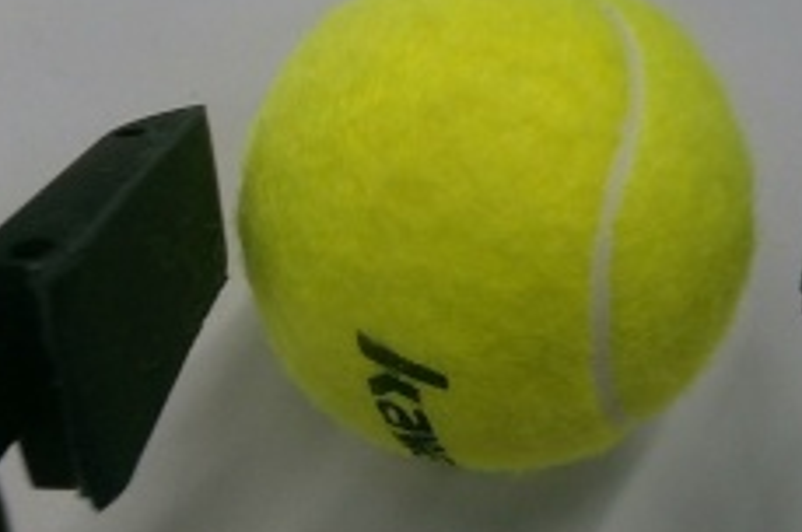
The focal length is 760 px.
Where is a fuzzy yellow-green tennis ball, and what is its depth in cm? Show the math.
Position in the image: (499, 215)
Edges: (239, 213), (754, 213)
Size in pixels = 754 - 239 = 515 px
Real size ≈ 5.2 cm
Depth = focal length * real size / size in pixels = 760 * 5.2 / 515 = 7.7 cm
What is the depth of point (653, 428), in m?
0.127
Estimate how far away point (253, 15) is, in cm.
14.9
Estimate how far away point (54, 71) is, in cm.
13.8
